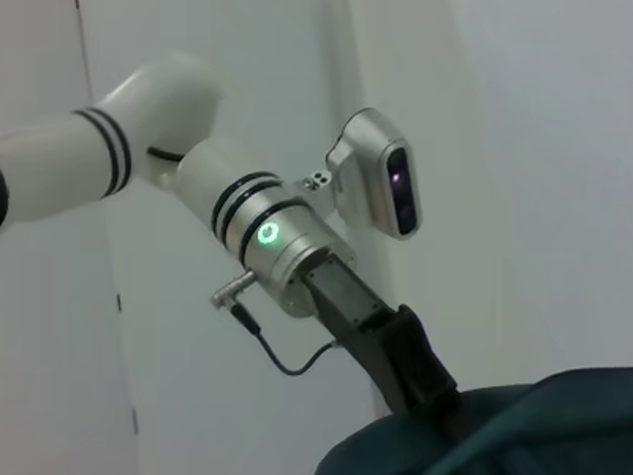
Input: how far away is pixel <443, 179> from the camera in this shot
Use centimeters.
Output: 115.3 cm
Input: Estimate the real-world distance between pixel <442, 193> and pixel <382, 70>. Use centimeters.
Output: 23.1 cm
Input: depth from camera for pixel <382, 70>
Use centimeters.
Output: 129.9 cm
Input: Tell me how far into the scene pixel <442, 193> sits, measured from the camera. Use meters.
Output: 1.158 m
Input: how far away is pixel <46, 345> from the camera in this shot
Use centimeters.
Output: 146.4 cm
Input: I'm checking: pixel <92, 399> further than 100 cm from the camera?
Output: yes
